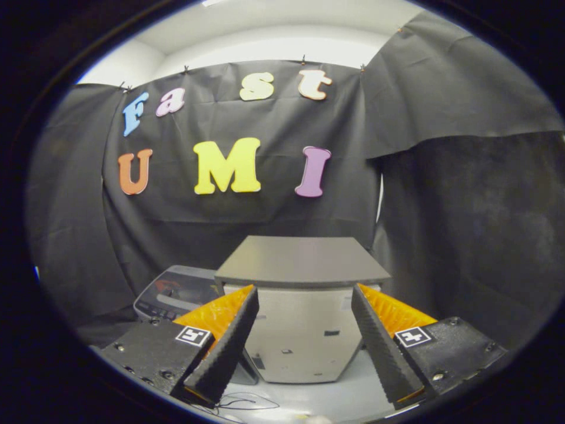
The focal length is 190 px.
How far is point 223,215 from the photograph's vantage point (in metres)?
0.978

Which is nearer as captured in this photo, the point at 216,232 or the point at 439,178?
the point at 439,178

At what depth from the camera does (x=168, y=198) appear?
0.952m

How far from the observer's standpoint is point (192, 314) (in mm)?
97

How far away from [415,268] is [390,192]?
1.361ft

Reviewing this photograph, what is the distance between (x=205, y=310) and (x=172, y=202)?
1.041 meters

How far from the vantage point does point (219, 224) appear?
987mm

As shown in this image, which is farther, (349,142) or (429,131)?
(349,142)

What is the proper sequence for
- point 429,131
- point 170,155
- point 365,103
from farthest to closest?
point 170,155
point 365,103
point 429,131

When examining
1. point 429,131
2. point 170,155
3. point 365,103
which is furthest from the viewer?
point 170,155

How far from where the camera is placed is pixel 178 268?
2.367 ft

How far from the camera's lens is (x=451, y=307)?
14.39 inches

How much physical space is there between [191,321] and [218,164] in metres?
0.948

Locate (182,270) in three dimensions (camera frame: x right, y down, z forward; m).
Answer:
(-0.450, 0.285, 0.716)

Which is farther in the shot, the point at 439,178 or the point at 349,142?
the point at 349,142

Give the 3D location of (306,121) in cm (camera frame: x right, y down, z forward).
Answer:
(10.7, -54.1, 87.3)

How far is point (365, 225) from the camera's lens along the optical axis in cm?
89.4

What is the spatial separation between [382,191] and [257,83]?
96.9 cm

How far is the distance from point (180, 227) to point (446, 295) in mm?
1319

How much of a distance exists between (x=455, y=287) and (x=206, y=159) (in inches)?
49.87

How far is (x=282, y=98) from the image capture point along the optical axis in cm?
84.9

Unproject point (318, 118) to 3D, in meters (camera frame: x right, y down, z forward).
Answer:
(0.168, -0.565, 0.866)

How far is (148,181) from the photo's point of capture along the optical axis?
92.8cm
